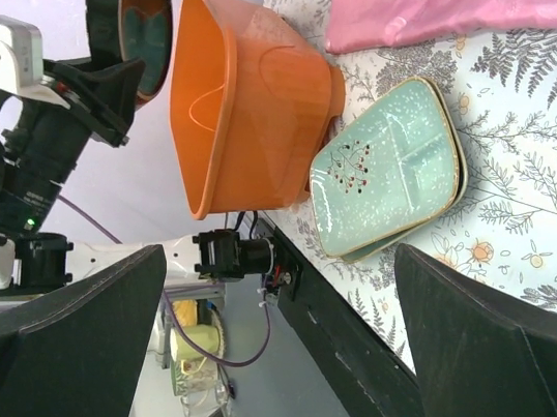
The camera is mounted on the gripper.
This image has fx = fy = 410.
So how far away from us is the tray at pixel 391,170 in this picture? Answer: 41.2 centimetres
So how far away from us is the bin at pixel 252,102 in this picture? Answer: 47.0 centimetres
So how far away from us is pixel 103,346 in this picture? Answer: 9.8 centimetres
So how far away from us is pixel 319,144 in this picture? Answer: 55.7 centimetres
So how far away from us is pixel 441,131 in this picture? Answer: 35.0 centimetres
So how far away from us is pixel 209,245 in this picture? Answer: 64.4 centimetres
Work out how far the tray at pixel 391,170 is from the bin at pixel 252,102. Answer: 17.8 centimetres
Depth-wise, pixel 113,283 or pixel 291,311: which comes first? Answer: pixel 113,283
